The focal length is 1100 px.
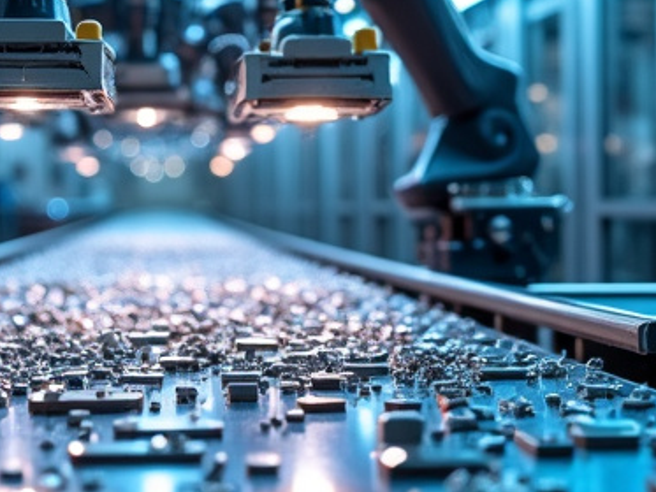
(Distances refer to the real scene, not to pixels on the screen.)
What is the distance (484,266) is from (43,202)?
15641 mm

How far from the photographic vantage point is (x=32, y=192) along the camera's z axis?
18.6 m

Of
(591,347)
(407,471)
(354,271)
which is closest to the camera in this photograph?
(407,471)

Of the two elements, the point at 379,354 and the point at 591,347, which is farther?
the point at 591,347

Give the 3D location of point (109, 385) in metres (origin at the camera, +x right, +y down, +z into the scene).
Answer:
(-0.33, 0.21, 1.62)

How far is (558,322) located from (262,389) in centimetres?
77

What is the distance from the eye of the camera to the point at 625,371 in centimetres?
203

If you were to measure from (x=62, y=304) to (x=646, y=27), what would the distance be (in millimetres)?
6972

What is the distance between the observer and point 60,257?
203 inches

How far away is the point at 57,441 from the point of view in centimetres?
128

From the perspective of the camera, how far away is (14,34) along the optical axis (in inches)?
70.8

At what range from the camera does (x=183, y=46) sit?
5.09 m

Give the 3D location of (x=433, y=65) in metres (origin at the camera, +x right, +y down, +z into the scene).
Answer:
(0.30, -0.52, 3.24)

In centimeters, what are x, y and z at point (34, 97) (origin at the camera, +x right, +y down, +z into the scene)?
(-54, -27, 197)

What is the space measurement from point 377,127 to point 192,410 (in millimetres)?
10171

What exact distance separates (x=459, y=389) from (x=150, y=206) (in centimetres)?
3471

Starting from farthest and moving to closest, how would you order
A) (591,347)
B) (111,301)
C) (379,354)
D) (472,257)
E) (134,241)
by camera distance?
(134,241), (472,257), (111,301), (591,347), (379,354)

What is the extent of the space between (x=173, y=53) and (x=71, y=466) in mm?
4039

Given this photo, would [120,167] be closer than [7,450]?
No

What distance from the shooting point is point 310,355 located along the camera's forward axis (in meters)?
1.89

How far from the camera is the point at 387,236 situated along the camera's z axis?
11026 mm

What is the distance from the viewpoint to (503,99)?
132 inches
